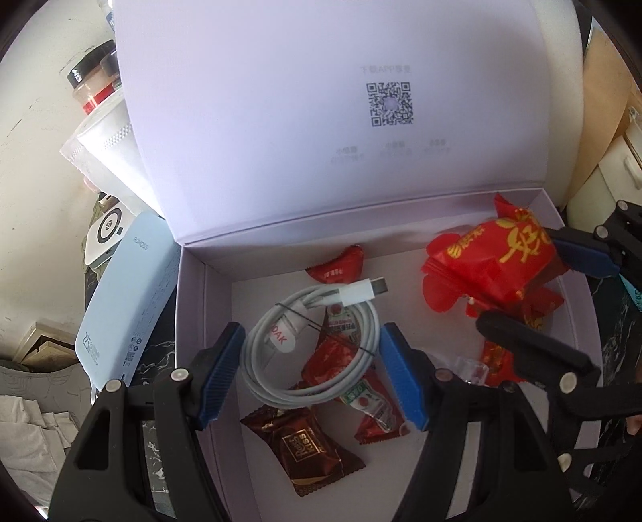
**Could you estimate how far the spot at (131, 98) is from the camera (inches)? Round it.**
3 in

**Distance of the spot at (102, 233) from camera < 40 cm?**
yes

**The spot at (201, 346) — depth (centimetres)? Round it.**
11 cm

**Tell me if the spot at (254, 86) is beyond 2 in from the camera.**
yes

